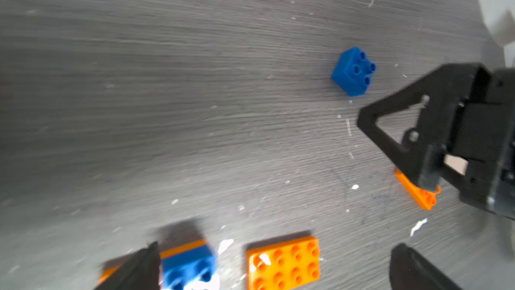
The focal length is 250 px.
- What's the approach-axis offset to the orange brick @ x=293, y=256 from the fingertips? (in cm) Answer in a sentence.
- To be level with the orange brick @ x=293, y=256, the gripper must still advance 7.1 cm.
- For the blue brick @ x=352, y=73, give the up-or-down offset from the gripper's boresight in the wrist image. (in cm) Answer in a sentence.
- To bring the jaws onto the blue brick @ x=352, y=73 vertically in the wrist view, the gripper should travel 2.2 cm up.
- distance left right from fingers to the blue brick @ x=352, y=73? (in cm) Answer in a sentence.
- The side-to-side move that centers the gripper on the blue brick @ x=352, y=73 is 7.7 cm right.
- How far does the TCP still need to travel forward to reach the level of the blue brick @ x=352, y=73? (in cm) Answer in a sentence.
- For the fingertips to be even with the blue brick @ x=352, y=73, the arm must advance 16.3 cm.
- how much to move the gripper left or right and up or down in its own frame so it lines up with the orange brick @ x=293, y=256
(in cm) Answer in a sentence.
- It's 1.9 cm right and 9.2 cm down in the gripper's frame.
